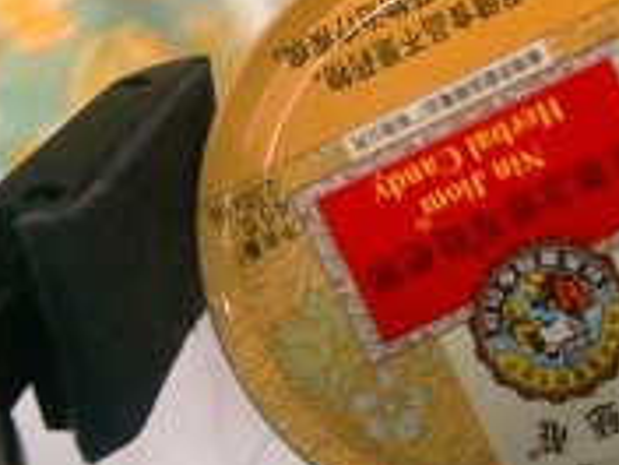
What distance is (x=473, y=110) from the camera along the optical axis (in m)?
0.076

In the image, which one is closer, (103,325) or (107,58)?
(103,325)

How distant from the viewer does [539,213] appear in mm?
76

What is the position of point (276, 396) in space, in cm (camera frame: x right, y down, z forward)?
(-0.3, 1.7, 8.3)

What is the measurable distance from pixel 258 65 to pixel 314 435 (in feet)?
0.128

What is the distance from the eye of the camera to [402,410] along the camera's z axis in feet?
0.264

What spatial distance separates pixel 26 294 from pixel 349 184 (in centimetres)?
3.1

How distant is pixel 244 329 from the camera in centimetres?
8.3

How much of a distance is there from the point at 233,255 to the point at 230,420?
0.156 m

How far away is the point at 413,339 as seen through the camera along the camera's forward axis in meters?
0.080

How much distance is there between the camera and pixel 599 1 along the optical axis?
73 millimetres

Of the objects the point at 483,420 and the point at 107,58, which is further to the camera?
the point at 107,58

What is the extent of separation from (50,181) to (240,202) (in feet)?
0.058

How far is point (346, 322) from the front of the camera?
0.265 ft

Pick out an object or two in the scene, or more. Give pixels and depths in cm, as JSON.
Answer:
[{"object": "round yellow candy tin", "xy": [511, 223], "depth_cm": 7.7}]

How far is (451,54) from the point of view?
0.076 meters

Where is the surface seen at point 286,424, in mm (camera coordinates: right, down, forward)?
(-2, 20, 83)
